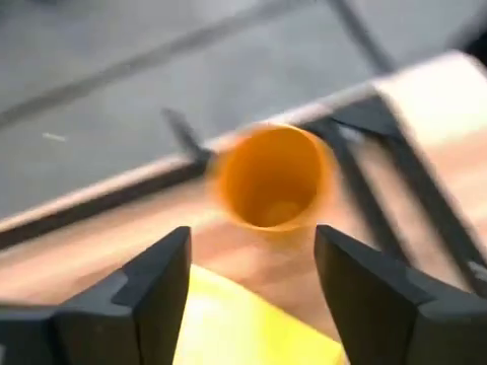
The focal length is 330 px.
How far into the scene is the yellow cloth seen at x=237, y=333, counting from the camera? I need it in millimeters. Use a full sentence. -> The estimated depth of the yellow cloth from the camera is 294 mm.
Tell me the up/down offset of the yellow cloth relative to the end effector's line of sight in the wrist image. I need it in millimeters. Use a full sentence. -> For the arm to point straight at the yellow cloth, its up/down shift in the gripper's own frame is 175 mm down.
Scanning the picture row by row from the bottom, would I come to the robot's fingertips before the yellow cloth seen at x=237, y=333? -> No.
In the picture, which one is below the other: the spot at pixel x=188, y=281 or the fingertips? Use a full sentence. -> In the picture, the spot at pixel x=188, y=281 is below the fingertips.
